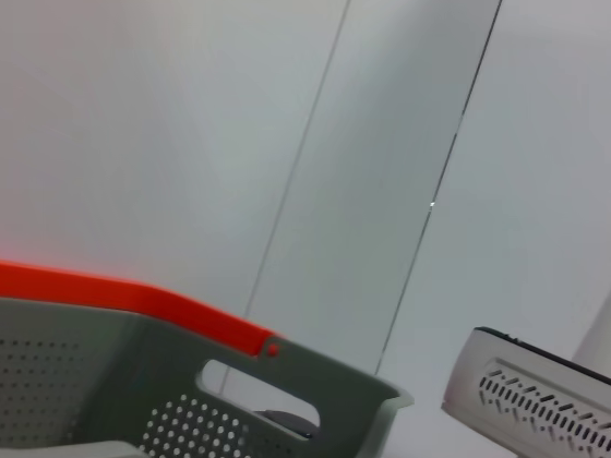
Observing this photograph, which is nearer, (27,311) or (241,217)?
(27,311)

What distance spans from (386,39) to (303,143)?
190mm

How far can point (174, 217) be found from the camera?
0.579 meters

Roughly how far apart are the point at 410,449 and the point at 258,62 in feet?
2.041

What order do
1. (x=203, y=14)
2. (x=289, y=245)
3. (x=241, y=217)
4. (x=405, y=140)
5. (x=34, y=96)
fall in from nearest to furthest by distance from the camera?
(x=34, y=96)
(x=203, y=14)
(x=241, y=217)
(x=289, y=245)
(x=405, y=140)

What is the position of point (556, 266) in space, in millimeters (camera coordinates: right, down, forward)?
(342, 52, 923)

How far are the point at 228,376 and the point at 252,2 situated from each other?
0.374 meters

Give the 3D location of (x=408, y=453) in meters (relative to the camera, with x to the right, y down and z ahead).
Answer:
(0.150, 0.327, 0.971)

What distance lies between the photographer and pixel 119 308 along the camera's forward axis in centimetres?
52.0

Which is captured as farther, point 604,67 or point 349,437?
point 604,67

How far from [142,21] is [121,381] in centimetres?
27.9

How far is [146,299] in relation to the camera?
1.750 ft

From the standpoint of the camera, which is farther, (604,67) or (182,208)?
(604,67)

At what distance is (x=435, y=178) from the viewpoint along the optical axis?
3.414ft

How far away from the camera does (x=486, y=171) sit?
98.8 centimetres

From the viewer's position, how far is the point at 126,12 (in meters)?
0.480

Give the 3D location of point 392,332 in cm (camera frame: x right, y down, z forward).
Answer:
(13.2, 15.7, 101.4)

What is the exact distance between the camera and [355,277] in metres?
0.923

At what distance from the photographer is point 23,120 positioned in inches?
17.11

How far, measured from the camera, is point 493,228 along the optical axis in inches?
38.15

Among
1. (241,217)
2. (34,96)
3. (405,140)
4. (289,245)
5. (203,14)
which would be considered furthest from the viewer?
(405,140)

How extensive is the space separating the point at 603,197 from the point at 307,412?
0.489m

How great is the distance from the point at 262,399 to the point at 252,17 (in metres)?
0.435
